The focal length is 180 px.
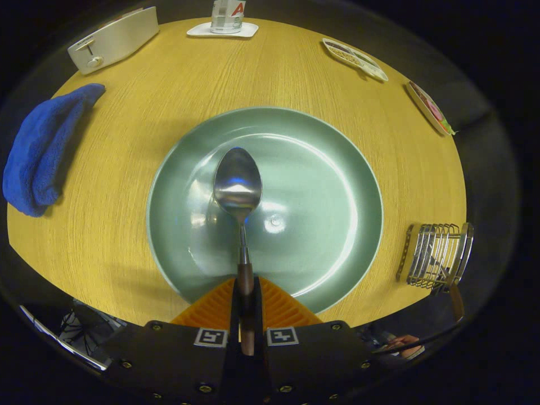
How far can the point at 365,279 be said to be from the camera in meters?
0.180

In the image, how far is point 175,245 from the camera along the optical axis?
122mm

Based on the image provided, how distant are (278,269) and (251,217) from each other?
0.188 ft

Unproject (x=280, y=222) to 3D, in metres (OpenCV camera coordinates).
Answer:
(0.009, 0.019, 0.153)

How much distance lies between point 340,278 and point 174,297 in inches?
6.22

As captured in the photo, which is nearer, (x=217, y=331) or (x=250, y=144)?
(x=217, y=331)

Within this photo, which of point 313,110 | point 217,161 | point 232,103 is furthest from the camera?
point 313,110

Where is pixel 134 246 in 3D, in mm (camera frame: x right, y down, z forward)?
(-118, 45, 122)

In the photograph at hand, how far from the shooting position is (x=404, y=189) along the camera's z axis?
21.5 cm

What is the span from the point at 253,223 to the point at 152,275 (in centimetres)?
10.8

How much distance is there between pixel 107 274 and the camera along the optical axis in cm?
10.8

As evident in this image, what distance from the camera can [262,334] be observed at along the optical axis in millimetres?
64

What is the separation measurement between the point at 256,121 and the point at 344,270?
0.177m

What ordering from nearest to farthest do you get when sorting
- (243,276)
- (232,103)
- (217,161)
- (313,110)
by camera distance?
1. (243,276)
2. (217,161)
3. (232,103)
4. (313,110)

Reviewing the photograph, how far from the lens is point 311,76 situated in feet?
0.656

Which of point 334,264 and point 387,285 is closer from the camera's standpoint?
point 334,264

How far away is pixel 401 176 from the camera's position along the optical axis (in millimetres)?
217

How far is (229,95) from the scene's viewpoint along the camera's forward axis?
0.535ft

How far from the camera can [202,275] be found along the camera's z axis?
127 millimetres

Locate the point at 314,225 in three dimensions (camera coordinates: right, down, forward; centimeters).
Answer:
(4.0, 2.3, 16.0)

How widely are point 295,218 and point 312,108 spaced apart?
15.4 cm

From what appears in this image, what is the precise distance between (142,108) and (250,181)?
0.164 m

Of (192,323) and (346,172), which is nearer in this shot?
(192,323)
